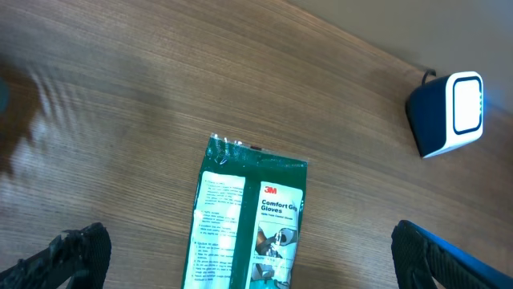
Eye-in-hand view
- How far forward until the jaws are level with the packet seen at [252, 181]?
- 196 mm
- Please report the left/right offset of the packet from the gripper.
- Left 6 mm
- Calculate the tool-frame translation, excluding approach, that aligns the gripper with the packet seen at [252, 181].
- Left 6 mm / down 108 mm
